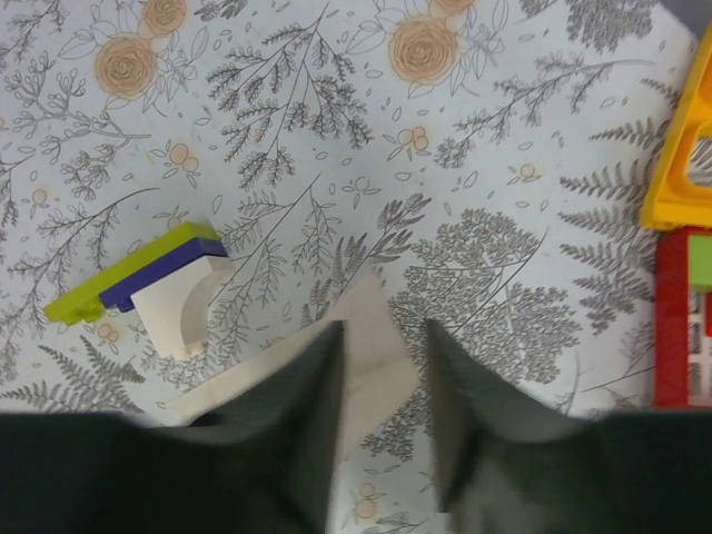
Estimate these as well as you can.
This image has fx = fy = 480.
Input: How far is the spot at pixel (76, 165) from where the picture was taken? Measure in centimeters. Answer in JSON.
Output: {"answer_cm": 30.7}
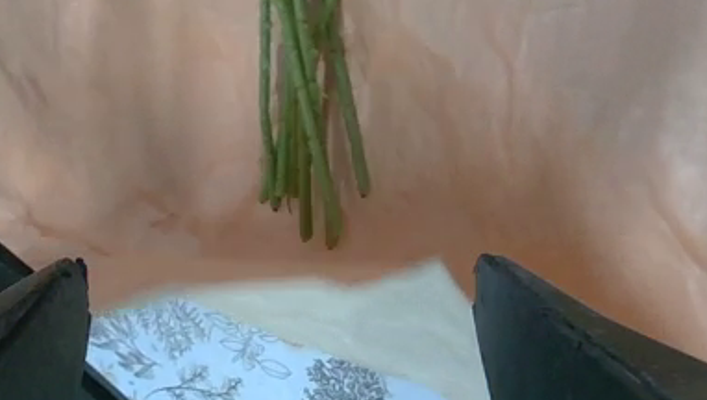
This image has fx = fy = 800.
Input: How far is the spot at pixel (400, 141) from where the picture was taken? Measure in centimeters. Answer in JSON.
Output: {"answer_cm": 34.4}
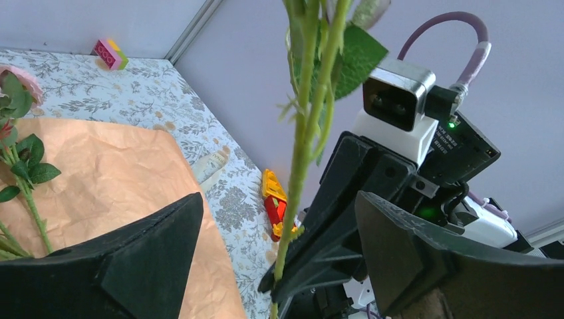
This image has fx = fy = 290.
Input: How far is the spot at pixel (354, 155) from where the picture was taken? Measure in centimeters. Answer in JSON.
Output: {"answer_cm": 20.5}
